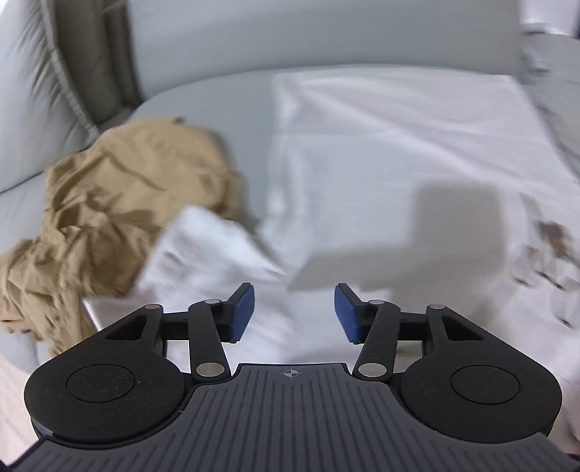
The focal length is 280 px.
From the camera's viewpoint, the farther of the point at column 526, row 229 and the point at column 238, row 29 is the point at column 238, row 29.
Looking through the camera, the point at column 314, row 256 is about 0.23 m away.
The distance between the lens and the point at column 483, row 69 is 0.36 m.
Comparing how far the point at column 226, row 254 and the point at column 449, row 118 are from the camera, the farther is the point at column 449, row 118.
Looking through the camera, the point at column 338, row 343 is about 0.18 m away.
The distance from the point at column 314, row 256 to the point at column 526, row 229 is 0.22 m.
